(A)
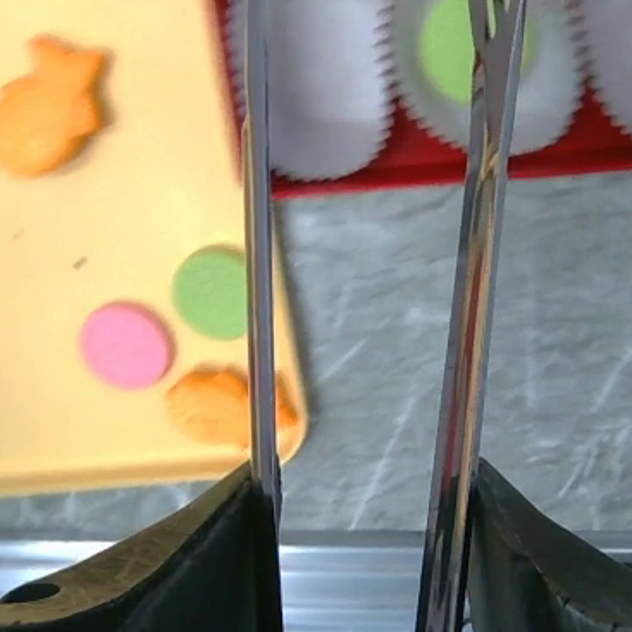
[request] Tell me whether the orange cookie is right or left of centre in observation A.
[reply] left
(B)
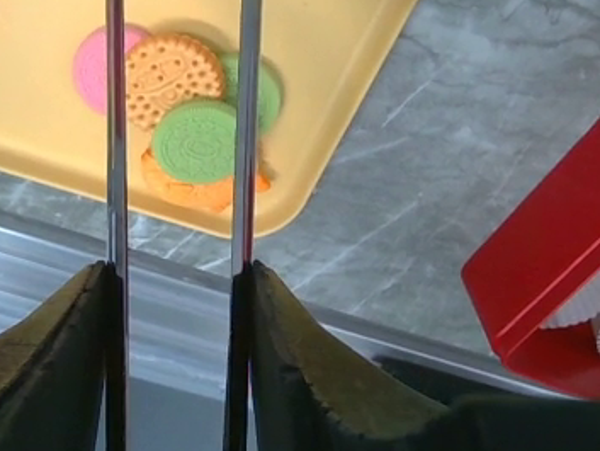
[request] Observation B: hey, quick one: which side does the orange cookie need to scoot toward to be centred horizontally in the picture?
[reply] right
